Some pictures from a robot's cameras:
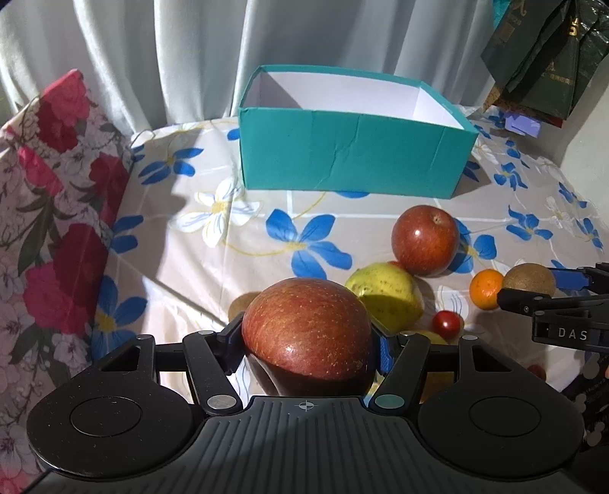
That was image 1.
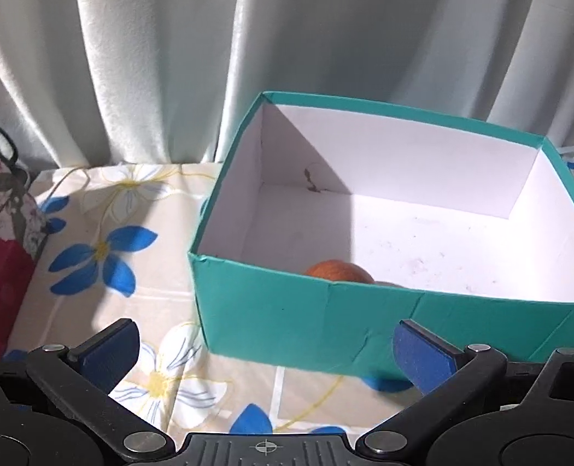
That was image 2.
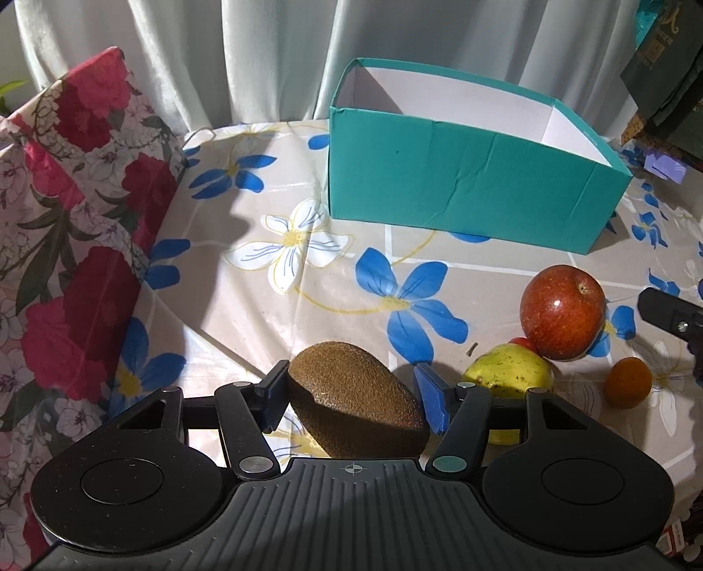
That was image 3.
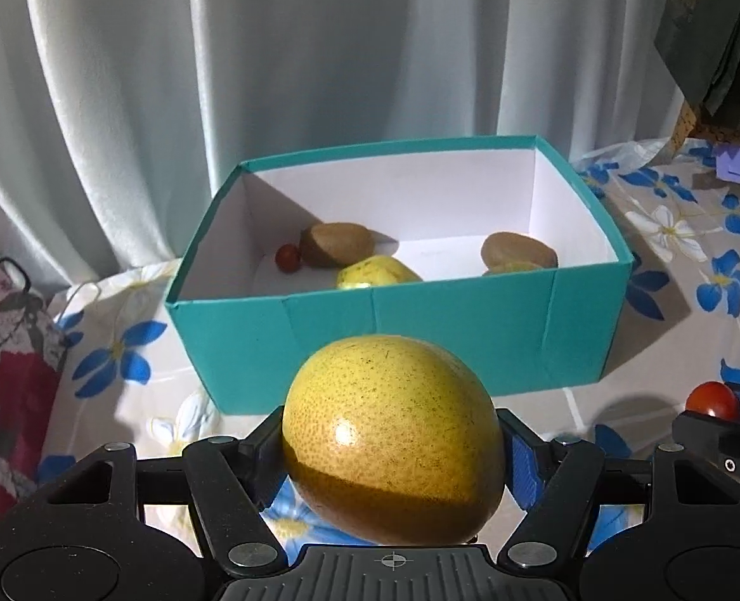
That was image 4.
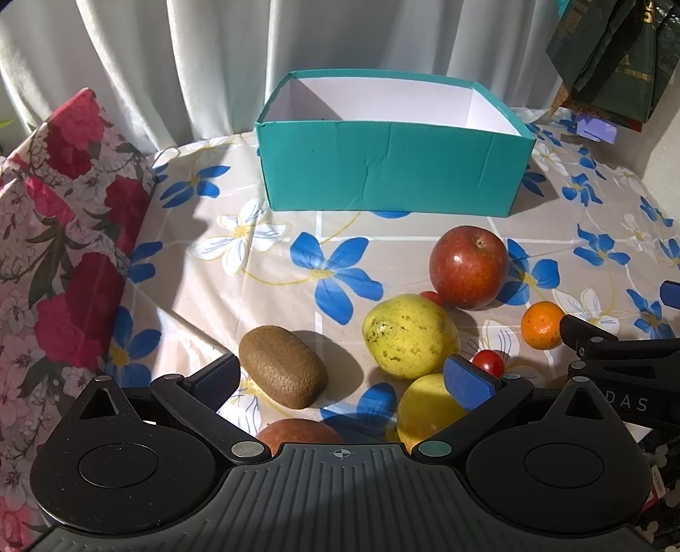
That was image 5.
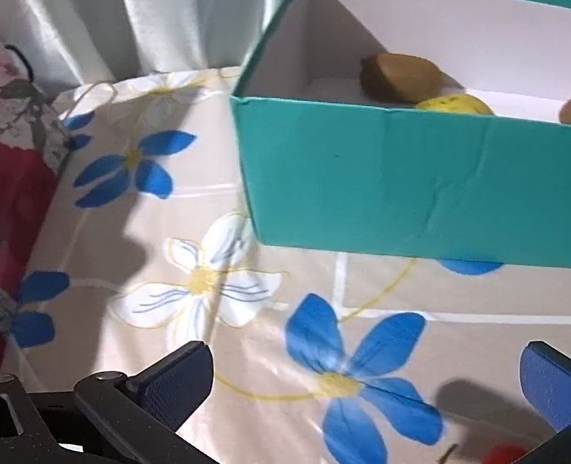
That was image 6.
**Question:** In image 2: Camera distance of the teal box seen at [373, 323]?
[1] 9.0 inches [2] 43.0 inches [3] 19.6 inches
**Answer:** [1]

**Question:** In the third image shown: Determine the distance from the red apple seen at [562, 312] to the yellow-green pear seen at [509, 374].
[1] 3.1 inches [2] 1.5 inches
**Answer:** [1]

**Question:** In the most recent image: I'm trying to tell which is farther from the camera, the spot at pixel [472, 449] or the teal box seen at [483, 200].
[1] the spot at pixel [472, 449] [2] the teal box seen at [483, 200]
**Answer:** [2]

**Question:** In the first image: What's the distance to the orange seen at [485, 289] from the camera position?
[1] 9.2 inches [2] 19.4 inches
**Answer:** [1]

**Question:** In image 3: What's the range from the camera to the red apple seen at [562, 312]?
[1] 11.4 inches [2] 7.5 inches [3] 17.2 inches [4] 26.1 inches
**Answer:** [2]

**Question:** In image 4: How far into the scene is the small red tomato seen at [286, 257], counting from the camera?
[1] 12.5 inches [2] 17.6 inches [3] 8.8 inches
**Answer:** [2]

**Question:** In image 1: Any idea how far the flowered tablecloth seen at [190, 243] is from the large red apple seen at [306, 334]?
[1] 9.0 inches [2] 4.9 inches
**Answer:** [1]

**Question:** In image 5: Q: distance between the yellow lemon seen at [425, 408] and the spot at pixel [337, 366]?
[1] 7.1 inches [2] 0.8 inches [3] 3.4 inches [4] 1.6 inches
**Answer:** [3]

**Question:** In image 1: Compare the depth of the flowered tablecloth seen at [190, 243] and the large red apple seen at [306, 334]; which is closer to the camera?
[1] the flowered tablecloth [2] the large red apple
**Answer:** [2]

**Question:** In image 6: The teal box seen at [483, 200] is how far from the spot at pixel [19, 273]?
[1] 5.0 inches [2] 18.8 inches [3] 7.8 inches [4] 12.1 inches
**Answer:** [4]

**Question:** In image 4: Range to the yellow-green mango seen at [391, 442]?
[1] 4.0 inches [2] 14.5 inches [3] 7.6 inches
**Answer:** [1]

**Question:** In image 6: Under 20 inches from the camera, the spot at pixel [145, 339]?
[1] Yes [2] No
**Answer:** [1]

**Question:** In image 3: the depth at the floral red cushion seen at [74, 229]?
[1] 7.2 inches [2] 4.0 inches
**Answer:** [1]

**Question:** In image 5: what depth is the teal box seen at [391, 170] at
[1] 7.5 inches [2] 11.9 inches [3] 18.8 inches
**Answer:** [2]

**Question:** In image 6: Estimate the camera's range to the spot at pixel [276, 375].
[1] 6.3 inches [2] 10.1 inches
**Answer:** [2]

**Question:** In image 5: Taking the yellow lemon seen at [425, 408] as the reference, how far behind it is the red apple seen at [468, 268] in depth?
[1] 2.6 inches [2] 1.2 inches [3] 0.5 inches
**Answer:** [1]

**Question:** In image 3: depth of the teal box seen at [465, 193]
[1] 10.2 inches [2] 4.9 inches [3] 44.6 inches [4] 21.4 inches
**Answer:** [1]

